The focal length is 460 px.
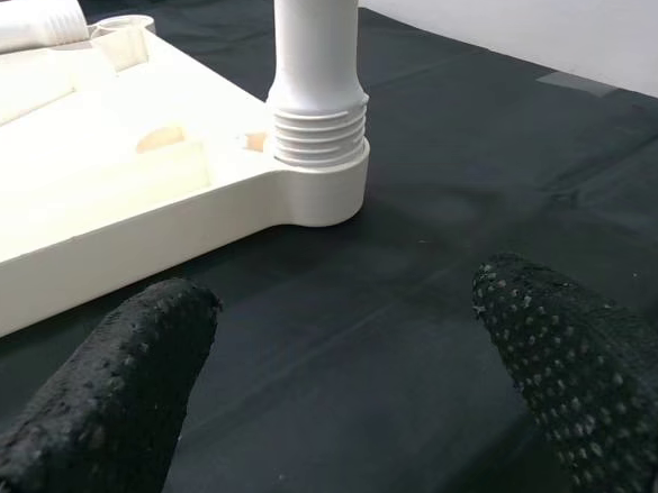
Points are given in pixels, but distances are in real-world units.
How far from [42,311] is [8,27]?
11.54 inches

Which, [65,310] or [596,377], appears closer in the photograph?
[596,377]

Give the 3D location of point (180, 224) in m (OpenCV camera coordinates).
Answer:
(-0.071, -0.011, 0.218)

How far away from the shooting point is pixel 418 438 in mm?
169

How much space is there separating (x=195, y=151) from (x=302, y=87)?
0.081 m

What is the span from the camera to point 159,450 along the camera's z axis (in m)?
0.072

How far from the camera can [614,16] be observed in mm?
406

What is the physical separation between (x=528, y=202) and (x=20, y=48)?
16.16 inches

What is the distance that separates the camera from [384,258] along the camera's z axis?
242 mm

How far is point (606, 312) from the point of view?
7.3 cm

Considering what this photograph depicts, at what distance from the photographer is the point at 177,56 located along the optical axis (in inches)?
15.51

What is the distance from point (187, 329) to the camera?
0.283ft

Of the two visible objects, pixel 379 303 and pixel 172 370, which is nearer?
pixel 172 370

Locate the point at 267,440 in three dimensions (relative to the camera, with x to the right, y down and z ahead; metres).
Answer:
(-0.023, 0.071, 0.166)

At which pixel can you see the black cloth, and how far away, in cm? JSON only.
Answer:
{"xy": [431, 274], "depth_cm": 23.3}

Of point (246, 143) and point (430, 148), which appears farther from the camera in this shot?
point (430, 148)

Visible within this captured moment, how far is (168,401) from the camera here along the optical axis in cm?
7.5

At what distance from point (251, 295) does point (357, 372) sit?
0.211ft
